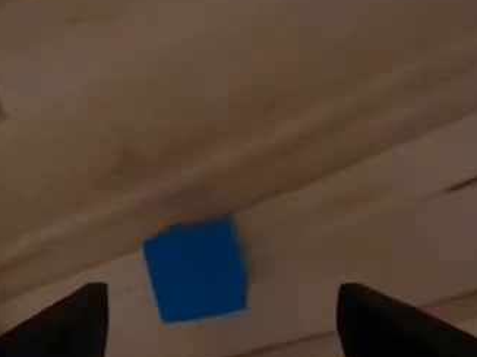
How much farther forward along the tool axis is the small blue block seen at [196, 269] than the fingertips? 1.9 in
